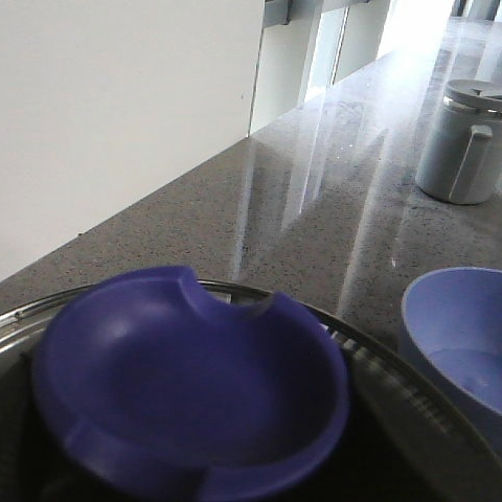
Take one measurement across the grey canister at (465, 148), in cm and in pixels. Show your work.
True span ≈ 13.9 cm
Endpoints: (447, 201), (490, 83)
Span in pixels = sqrt((490 - 447)^2 + (201 - 83)^2) = 126 px
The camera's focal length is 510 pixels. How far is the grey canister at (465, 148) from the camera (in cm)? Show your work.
Depth = focal length * true span / span in pixels = 510 * 13.9 / 126 = 56.3 cm
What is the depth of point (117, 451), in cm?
8.0
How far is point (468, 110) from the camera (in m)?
0.548
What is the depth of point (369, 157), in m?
0.694
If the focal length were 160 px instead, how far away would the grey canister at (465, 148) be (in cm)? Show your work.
Depth = focal length * true span / span in pixels = 160 * 13.9 / 126 = 17.7 cm
